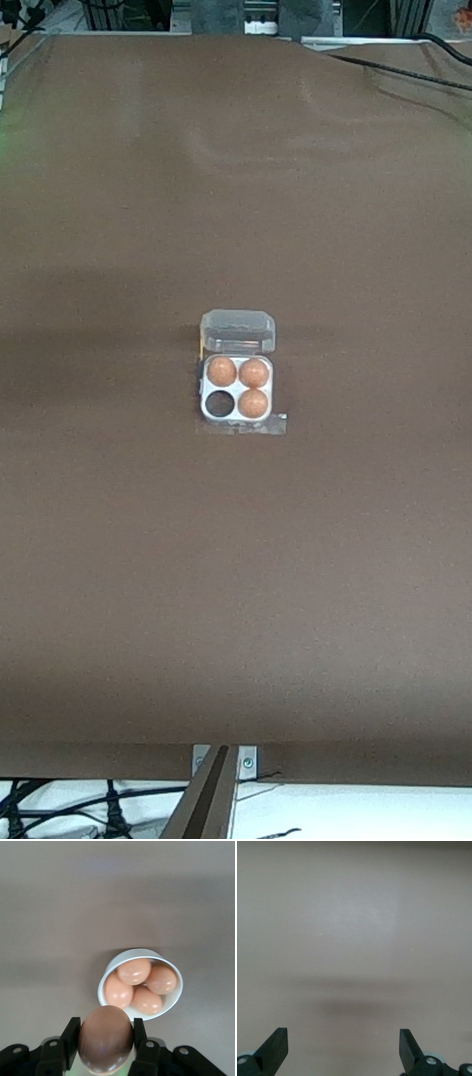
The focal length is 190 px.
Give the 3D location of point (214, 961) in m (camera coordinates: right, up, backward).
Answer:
(0.155, -0.005, -0.300)

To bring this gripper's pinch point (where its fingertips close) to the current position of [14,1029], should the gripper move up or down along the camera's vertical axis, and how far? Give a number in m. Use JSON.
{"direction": "down", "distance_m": 0.072}

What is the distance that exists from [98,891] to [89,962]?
105mm

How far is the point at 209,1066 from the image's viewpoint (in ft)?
0.309

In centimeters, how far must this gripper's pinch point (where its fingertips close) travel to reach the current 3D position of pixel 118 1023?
2.3

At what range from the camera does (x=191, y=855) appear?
0.721 feet

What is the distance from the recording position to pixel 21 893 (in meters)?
0.230

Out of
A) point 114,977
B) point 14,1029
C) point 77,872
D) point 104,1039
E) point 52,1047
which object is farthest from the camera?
point 14,1029

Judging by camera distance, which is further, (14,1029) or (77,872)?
(14,1029)

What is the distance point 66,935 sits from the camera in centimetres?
26.3

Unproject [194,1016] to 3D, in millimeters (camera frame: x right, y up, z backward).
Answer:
(149, -112, -363)

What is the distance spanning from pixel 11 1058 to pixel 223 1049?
0.464 meters

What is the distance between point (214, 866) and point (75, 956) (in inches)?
8.56

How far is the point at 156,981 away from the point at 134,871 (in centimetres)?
14.4

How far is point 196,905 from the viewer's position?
0.824ft

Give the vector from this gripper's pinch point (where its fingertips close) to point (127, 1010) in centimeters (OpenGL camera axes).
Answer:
(2.4, -1.9, -12.3)

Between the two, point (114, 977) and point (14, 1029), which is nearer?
point (114, 977)

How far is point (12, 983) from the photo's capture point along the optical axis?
0.975ft

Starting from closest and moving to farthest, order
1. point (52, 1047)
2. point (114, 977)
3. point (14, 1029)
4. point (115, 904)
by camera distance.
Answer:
1. point (52, 1047)
2. point (115, 904)
3. point (114, 977)
4. point (14, 1029)

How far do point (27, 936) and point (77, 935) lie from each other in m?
0.069

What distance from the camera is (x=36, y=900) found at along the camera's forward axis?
236 mm

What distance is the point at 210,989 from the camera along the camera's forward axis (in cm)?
33.0

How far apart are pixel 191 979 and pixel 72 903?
8.73 inches

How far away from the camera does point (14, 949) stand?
10.56 inches

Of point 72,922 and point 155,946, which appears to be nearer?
point 72,922

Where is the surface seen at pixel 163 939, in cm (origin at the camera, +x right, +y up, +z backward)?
(6.7, 2.8, -27.4)

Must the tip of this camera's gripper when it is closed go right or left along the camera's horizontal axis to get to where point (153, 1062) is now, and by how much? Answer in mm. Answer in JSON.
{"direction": "right", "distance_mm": 27}
